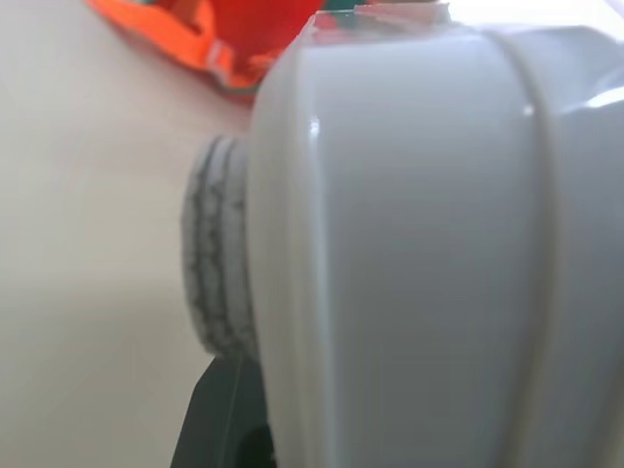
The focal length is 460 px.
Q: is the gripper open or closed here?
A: Can't tell, the gripper's jaws aren't clearly visible in this shot.
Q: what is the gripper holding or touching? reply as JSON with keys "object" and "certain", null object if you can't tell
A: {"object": null, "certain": false}
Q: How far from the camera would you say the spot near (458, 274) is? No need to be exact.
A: 2 inches.
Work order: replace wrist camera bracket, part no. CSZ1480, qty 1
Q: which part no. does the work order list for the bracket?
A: The bracket's part no. is CSZ1480.
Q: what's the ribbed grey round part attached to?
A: It's on the left side of the big glossy pale grey object.
